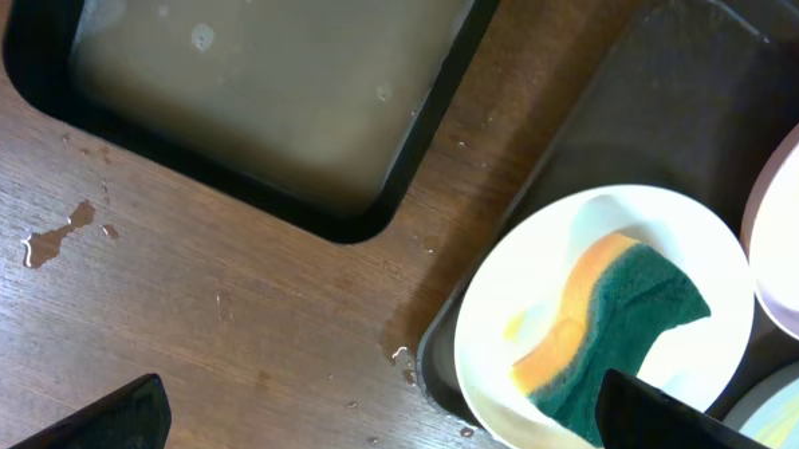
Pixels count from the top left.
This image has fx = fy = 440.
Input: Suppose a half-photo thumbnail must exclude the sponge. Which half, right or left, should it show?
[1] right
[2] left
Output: [2]
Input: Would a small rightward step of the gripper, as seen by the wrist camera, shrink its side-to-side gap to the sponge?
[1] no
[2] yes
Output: [2]
